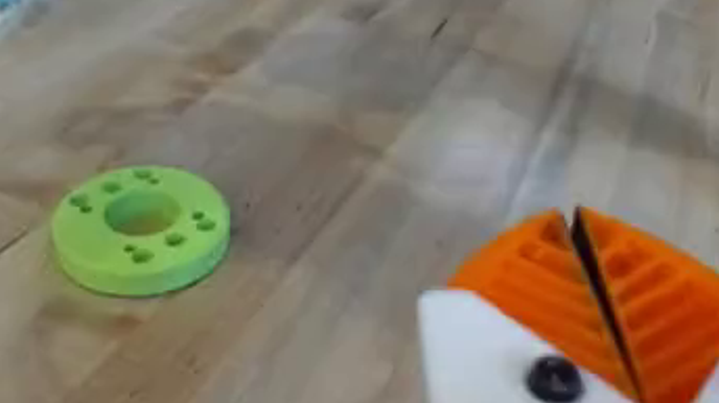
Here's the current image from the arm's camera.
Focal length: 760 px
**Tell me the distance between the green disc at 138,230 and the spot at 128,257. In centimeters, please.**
~3.7 centimetres

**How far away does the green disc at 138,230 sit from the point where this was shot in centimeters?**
~41.2 centimetres

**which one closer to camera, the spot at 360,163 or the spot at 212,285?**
the spot at 212,285

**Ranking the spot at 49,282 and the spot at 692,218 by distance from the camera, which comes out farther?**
the spot at 692,218

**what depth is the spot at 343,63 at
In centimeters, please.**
~59.8 centimetres

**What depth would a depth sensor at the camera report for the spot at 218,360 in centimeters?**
~35.6 centimetres

